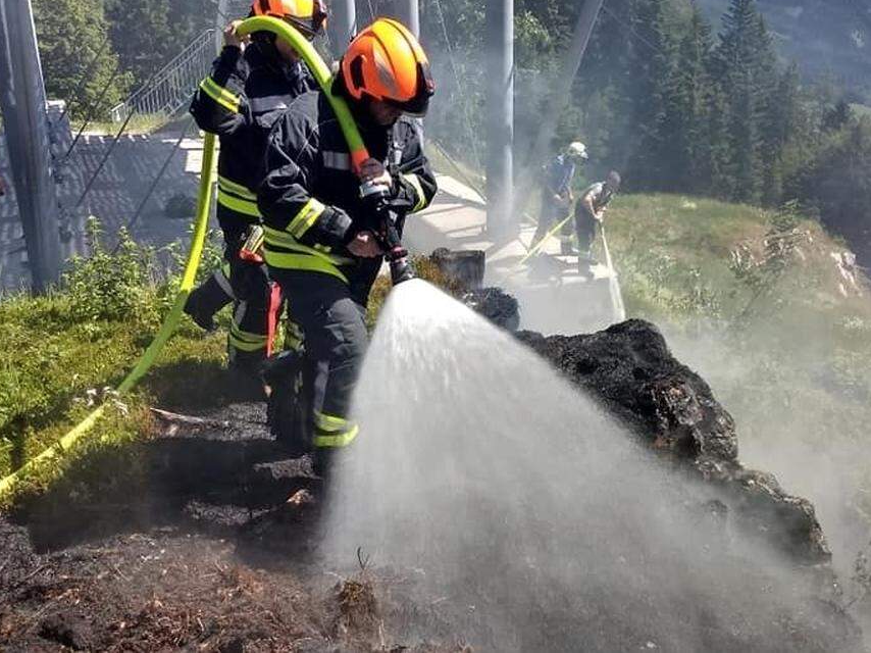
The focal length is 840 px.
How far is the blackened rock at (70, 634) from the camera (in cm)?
311.5
